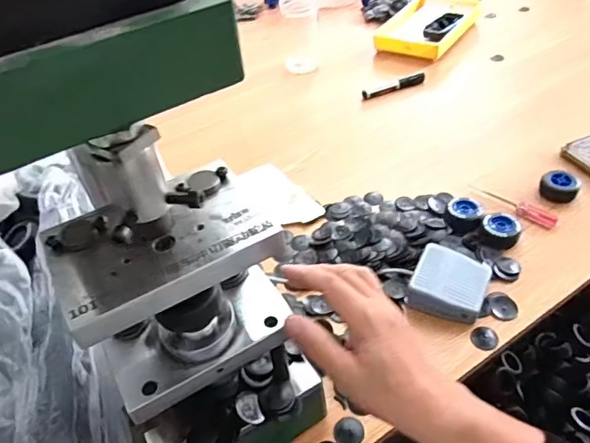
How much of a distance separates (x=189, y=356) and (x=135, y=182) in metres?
0.143

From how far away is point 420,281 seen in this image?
1.840ft

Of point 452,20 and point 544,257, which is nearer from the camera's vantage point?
point 544,257

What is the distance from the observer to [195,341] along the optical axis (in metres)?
0.373

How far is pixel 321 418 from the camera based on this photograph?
1.580 feet

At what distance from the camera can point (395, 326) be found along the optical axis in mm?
334

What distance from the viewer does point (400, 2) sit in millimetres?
1245

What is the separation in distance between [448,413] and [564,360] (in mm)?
667

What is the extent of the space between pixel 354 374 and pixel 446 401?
0.064m

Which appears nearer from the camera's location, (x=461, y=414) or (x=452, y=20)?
(x=461, y=414)

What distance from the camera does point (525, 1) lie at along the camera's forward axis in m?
1.255

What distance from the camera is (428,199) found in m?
0.698

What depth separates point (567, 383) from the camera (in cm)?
79.6

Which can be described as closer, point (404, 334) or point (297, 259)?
point (404, 334)

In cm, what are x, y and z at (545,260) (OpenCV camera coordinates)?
(31.7, 5.1, 60.8)

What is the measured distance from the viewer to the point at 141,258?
1.030ft

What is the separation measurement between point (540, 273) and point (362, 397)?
0.378m

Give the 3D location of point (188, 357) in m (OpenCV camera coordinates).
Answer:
(-0.078, 0.102, 0.364)

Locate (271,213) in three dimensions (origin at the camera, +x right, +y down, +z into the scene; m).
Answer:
(-0.032, -0.010, 0.709)

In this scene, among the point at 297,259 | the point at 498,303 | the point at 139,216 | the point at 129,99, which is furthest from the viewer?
the point at 297,259

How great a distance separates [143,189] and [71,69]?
110 millimetres

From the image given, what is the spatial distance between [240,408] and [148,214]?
19.2 centimetres

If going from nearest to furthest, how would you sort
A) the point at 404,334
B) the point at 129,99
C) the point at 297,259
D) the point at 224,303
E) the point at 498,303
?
the point at 129,99
the point at 404,334
the point at 224,303
the point at 498,303
the point at 297,259
